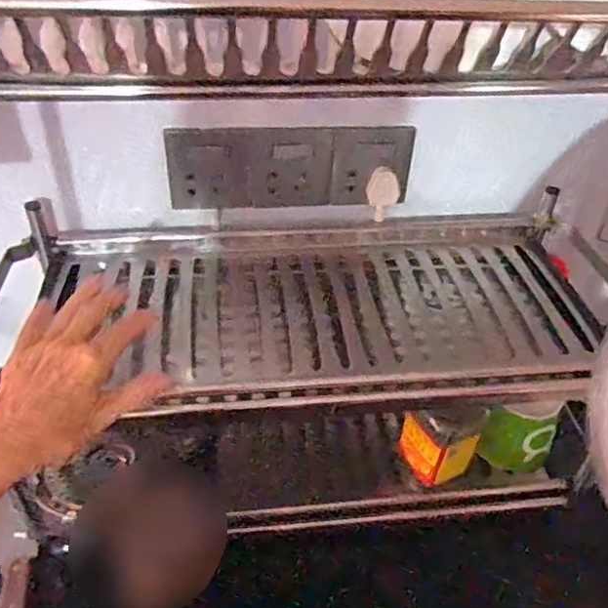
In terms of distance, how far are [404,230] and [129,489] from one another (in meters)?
0.41

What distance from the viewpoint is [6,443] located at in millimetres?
344

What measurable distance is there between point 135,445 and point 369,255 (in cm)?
31.5

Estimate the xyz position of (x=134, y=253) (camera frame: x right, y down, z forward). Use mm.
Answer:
(-178, -53, 616)

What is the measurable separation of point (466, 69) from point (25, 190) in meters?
0.46

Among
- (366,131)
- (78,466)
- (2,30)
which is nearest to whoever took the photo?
(2,30)

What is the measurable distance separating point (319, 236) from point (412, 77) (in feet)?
0.85

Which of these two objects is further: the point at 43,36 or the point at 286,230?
the point at 286,230

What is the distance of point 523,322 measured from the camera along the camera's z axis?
57.4cm

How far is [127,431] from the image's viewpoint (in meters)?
0.57

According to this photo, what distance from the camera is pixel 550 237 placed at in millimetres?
714

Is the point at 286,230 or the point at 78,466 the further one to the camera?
the point at 286,230

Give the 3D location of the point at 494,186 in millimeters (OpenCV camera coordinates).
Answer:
(225, -138, 697)

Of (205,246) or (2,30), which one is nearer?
(2,30)

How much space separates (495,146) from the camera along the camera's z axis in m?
0.67

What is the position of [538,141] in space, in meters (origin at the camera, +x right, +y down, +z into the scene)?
(0.264, -0.182, 0.666)

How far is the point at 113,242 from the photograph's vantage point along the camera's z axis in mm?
627

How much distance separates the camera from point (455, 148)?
656mm

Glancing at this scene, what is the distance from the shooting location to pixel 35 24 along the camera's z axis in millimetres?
356

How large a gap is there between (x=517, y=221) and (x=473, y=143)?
0.11m

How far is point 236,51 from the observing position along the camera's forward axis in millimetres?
394

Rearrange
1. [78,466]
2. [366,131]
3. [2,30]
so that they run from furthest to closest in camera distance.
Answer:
[366,131] → [78,466] → [2,30]

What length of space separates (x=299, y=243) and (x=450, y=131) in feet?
0.67
